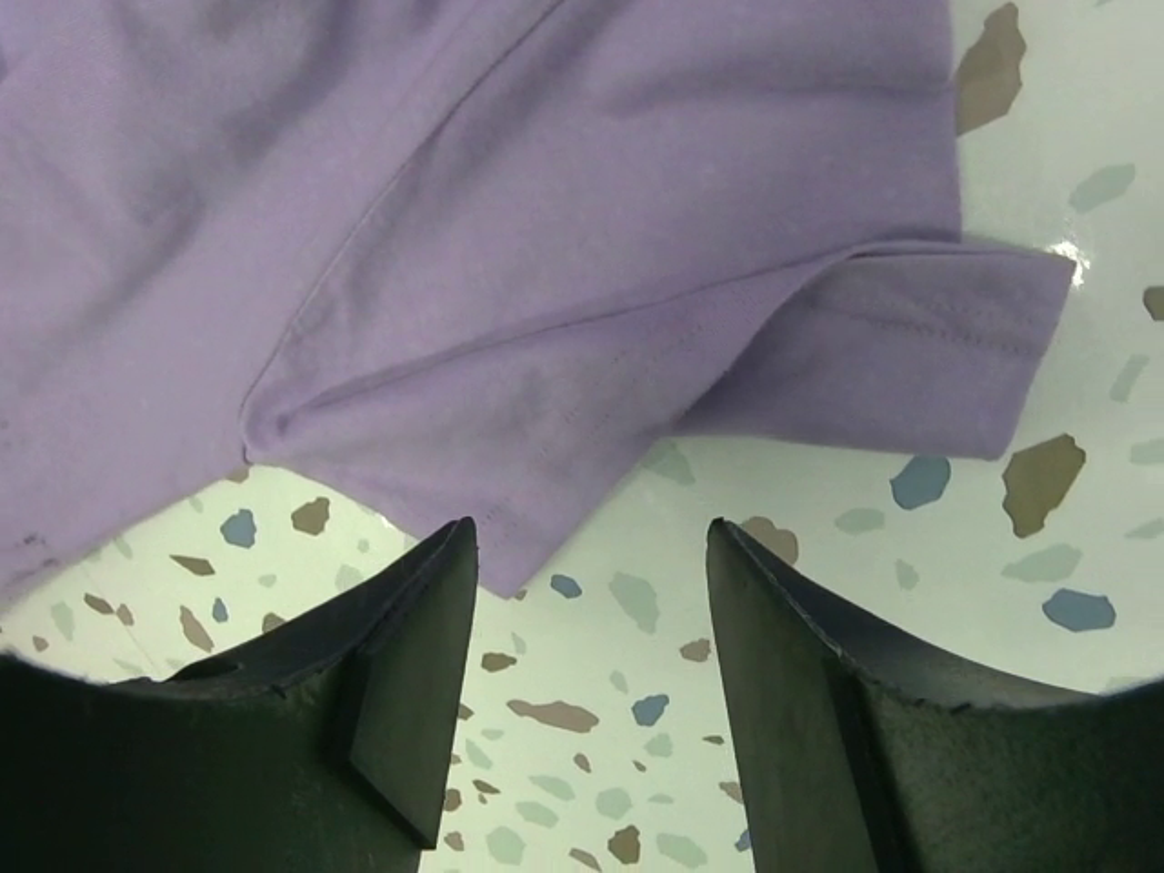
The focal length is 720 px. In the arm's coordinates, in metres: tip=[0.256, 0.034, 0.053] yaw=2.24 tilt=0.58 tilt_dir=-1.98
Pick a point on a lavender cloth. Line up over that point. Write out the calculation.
Lavender cloth: pixel (426, 255)
Going straight down, the gripper lands at: (640, 457)
Gap right in the image ≈ -0.057 m
Gap up in the image ≈ 0.050 m
Image right, in the arm's axes = (cos(yaw), sin(yaw)) = (cos(2.24), sin(2.24)) = (-0.620, 0.784)
Image up, in the arm's axes = (-sin(yaw), cos(yaw)) = (-0.784, -0.620)
Move = gap right × image right + gap up × image up = -0.057 × (-0.620, 0.784) + 0.050 × (-0.784, -0.620) = (-0.004, -0.076) m
Target = tip + move = (0.256, 0.034) + (-0.004, -0.076) = (0.252, -0.042) m
Length of the move = √((-0.004)² + (-0.076)²) = 0.076 m
Lined up to begin with (within 0.02 m)? 0.076 ≥ 0.02, so no
